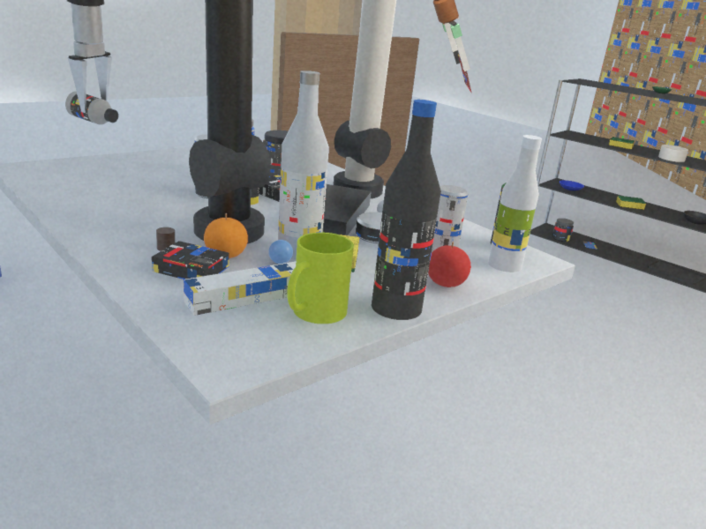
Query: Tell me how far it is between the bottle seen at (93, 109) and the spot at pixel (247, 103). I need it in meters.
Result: 0.544 m
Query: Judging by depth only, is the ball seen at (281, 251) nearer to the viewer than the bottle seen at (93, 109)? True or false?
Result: True
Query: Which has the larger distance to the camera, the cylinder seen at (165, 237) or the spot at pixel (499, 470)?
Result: The spot at pixel (499, 470)
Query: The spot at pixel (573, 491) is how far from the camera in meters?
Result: 1.449 m
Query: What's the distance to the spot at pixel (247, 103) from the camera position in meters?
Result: 0.991 m
